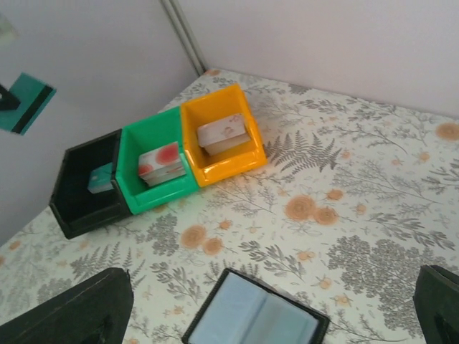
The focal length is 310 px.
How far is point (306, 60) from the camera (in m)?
0.606
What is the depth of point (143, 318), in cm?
41.6
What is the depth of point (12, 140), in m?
0.581
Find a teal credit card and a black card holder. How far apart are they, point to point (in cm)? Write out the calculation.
Teal credit card: at (30, 89), depth ≈ 41.1 cm
Black card holder: at (322, 318), depth ≈ 35.4 cm
Offset across the image ≈ 47.5 cm
Depth offset = 41.1 - 35.4 = 5.7 cm
Total distance = √(offset across the image² + depth offset²) = √(47.5² + 5.7²) = 47.8 cm
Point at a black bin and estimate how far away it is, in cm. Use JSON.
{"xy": [81, 215], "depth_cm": 55.4}
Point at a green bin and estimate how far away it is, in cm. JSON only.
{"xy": [155, 132], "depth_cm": 60.2}
